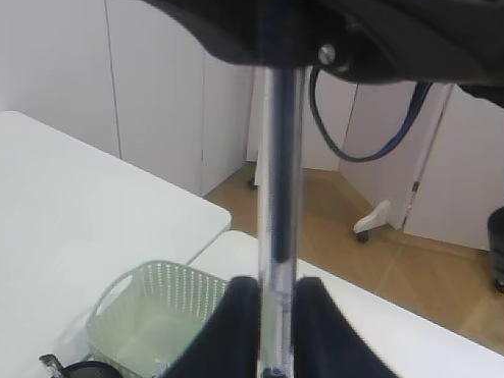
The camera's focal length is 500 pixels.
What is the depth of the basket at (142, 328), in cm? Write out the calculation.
Actual size ≈ 16.0 cm
Opposite edges: (106, 363), (191, 269)
Size in pixels = √((191 - 106)² + (363 - 269)²) = 127 px
Depth = focal length · actual size / size in pixels = 500 · 16.0 / 127 = 63.0 cm
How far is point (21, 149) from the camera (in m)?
0.990
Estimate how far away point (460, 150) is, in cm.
165.0
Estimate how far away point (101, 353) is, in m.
0.549
